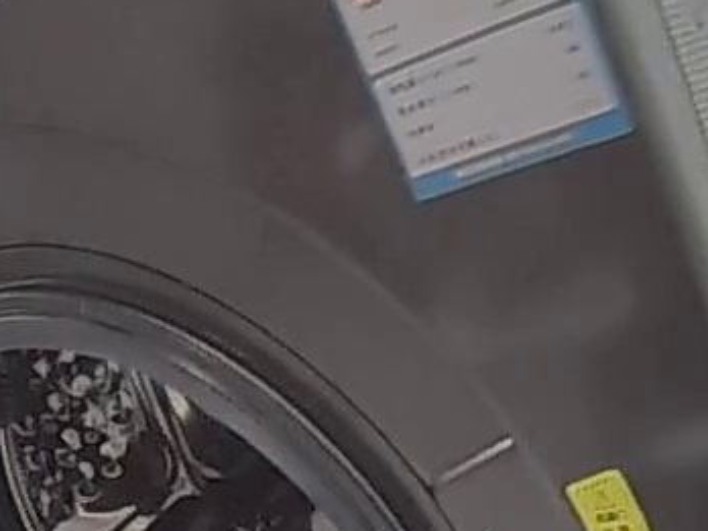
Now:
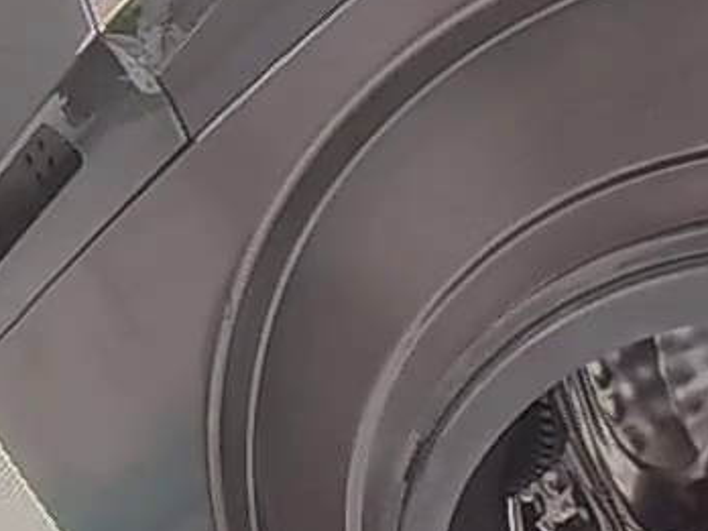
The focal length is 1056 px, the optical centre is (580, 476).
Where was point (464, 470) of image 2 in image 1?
out of view
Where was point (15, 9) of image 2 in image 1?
out of view
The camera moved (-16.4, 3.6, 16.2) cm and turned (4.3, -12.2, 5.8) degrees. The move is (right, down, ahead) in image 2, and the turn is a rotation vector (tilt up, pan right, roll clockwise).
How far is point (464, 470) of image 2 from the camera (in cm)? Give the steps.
Match in image 1: out of view, so can't triangulate
Depth ~ 31.5 cm
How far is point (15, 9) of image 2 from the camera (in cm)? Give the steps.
Match in image 1: out of view, so can't triangulate
Depth ~ 28.8 cm
